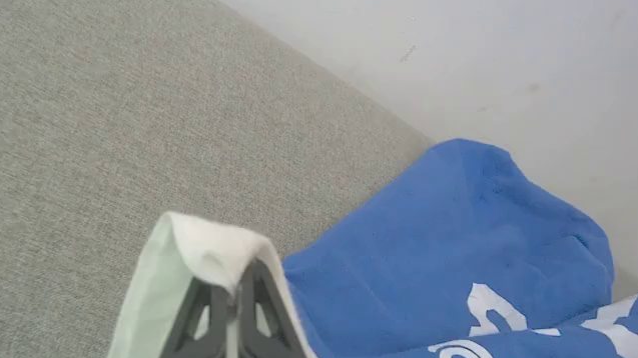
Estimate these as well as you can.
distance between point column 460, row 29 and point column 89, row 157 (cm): 40.1
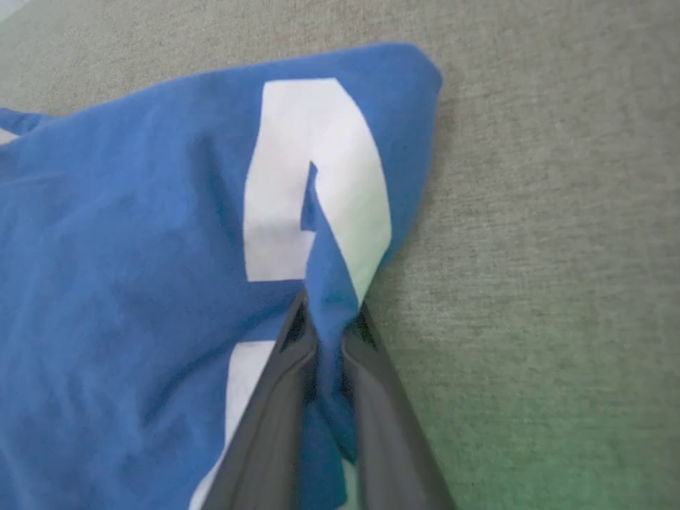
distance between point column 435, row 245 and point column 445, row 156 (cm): 2.7
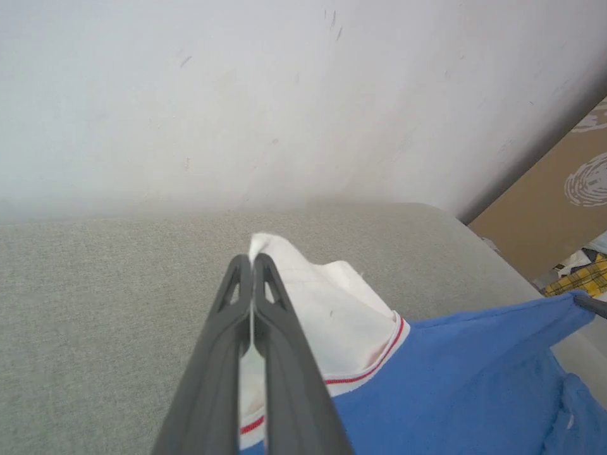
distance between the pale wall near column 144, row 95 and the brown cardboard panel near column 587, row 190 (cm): 99.9
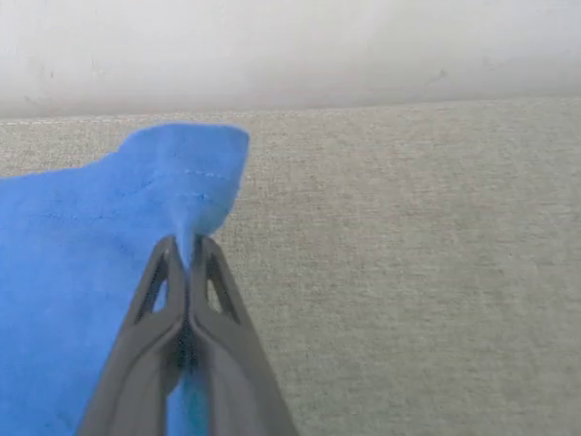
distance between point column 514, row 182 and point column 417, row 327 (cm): 9.3
